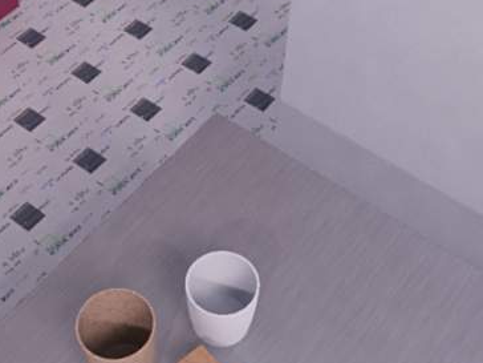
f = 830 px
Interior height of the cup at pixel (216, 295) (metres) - 0.08 m
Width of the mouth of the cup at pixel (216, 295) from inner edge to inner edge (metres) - 0.07 m
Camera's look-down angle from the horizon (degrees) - 54 deg
